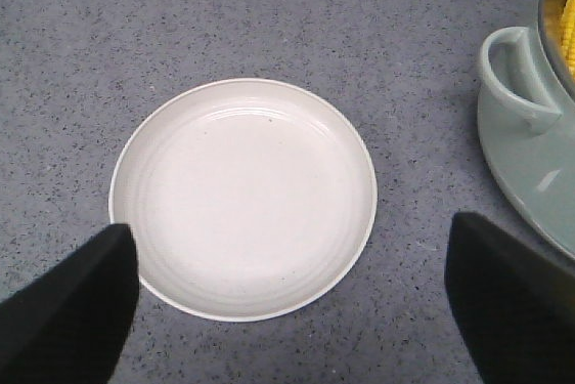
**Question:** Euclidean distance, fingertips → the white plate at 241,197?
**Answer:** My estimate: 27.4 centimetres.

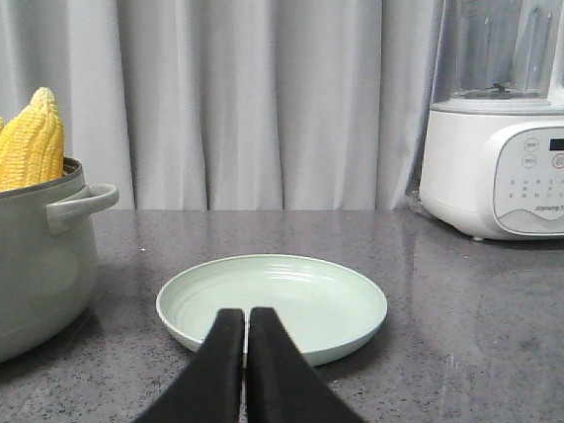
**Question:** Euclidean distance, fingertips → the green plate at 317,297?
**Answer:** My estimate: 35.1 centimetres.

